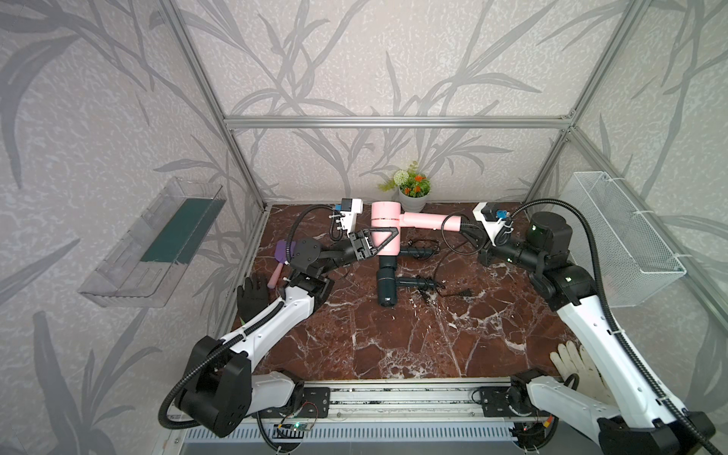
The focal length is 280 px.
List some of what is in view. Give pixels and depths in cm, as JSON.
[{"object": "black cord of centre dryer", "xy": [410, 241], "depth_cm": 108.1}, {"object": "horizontal aluminium frame bar", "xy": [549, 121], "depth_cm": 98.3}]
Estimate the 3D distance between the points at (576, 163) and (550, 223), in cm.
63.6
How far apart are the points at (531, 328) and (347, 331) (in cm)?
58.0
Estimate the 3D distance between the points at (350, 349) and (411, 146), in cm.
74.3
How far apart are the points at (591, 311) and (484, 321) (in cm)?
47.0
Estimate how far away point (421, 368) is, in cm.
81.1
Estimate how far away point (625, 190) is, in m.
0.752
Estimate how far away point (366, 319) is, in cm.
90.2
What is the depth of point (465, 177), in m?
1.184
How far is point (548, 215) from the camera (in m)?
0.523
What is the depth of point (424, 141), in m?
1.049
